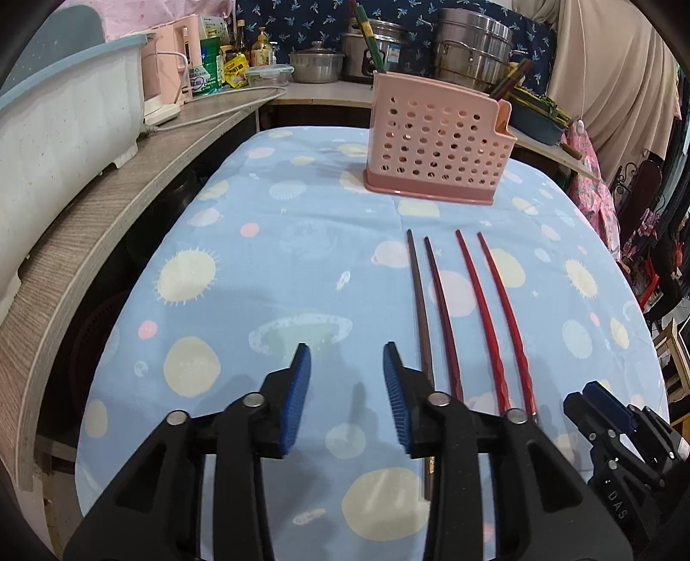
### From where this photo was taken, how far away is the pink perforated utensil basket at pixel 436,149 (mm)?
That's 264mm.

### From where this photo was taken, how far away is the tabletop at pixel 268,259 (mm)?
That's 229mm.

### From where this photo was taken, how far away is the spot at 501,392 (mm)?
That's 158mm.

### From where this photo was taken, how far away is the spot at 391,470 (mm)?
That's 128mm.

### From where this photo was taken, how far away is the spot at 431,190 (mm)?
That's 306mm.

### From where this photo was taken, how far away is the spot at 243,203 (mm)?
That's 283mm.

